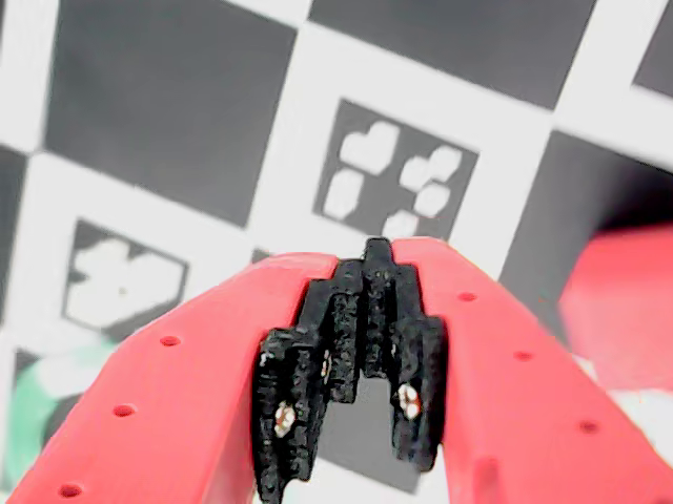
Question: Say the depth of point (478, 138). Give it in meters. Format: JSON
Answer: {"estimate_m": 0.198}

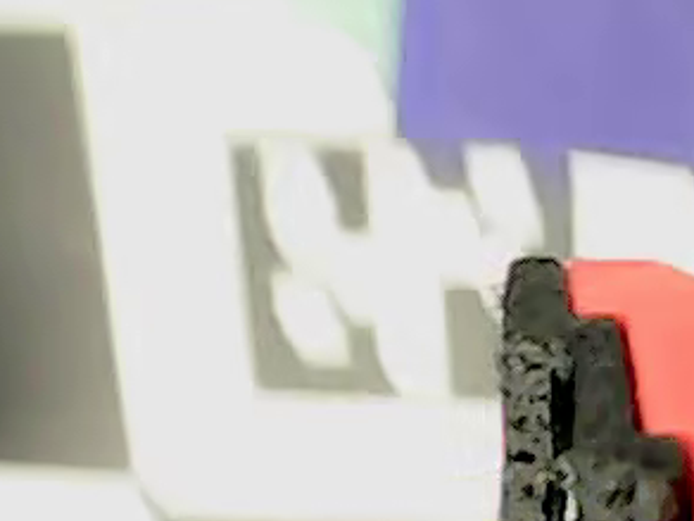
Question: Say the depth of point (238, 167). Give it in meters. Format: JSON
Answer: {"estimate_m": 0.181}

